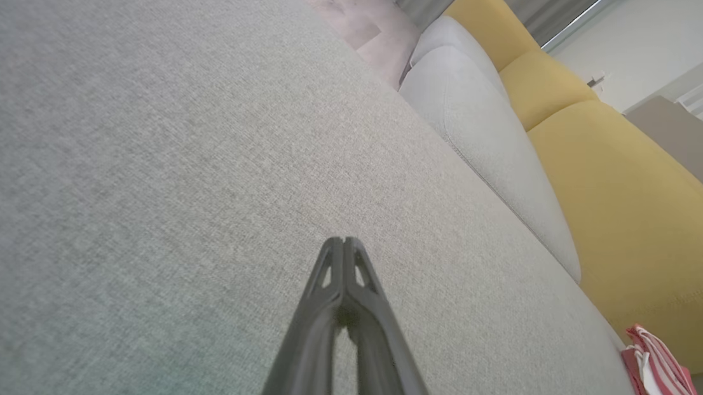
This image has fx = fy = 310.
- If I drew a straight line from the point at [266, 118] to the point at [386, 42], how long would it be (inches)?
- Around 84.4 in.
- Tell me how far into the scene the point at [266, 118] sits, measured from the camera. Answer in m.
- I'd estimate 0.191 m.
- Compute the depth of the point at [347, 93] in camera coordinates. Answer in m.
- Estimated at 0.283 m.
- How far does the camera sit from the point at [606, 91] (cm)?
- Approximately 185.5 cm.
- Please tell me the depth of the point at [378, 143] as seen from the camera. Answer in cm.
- The depth is 26.6 cm.
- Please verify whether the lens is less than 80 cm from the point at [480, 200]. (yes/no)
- yes
